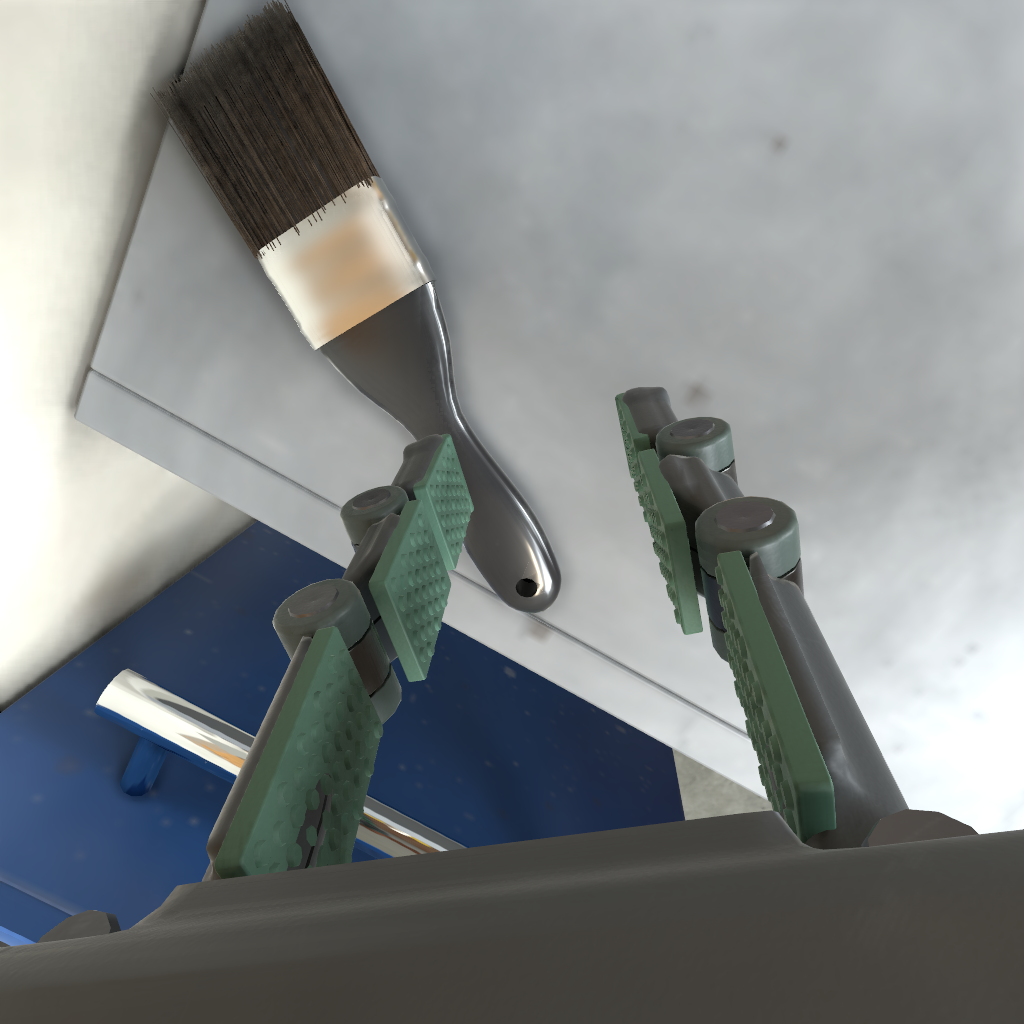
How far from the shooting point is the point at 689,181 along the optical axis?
22.6 centimetres

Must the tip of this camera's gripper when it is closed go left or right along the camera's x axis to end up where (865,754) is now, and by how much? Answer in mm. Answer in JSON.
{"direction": "right", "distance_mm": 32}

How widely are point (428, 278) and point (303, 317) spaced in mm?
47

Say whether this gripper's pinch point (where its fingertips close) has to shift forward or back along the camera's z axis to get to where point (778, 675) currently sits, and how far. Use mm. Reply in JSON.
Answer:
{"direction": "back", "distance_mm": 91}

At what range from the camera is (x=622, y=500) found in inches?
10.41

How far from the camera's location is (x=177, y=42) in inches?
8.96

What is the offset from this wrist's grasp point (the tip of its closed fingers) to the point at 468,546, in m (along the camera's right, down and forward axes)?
(-0.024, 0.020, 0.094)

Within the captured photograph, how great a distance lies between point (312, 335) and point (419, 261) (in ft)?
0.153

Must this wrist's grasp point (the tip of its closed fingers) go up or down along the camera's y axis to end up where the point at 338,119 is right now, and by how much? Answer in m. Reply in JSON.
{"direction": "up", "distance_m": 0.118}

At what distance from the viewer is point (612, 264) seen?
236mm

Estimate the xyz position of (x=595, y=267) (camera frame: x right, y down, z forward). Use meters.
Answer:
(0.029, -0.086, 0.237)

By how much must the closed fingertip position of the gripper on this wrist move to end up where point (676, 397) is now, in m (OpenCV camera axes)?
(0.053, -0.036, 0.079)

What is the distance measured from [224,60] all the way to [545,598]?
21.2cm

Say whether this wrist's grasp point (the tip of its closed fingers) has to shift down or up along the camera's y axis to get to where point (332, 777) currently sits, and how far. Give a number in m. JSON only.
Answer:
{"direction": "down", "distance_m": 0.046}

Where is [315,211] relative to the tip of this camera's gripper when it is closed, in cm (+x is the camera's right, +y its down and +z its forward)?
(-7.3, -9.4, 5.6)

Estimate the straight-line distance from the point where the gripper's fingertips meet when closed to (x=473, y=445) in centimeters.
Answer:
8.5

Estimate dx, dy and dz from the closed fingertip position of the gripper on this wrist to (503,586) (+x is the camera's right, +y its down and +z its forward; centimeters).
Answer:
(-1.0, 3.6, 9.7)

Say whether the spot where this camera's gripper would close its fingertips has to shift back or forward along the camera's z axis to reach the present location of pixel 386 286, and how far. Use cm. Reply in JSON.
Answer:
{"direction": "forward", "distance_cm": 6.1}

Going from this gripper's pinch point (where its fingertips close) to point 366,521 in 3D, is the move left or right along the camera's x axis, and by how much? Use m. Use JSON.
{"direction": "left", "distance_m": 0.039}

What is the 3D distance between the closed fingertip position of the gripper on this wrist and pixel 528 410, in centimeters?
9.2
